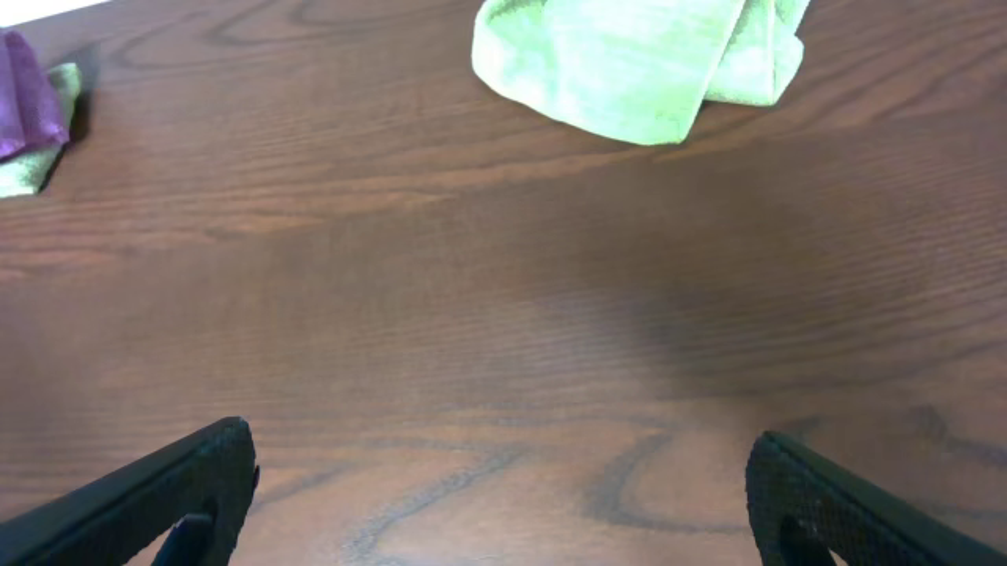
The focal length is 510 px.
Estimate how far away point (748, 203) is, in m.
0.323
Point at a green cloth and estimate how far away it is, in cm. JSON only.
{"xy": [614, 63], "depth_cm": 36.0}
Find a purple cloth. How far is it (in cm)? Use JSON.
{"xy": [33, 128], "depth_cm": 44.5}
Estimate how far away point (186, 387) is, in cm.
35.0
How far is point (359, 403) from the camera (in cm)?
32.1
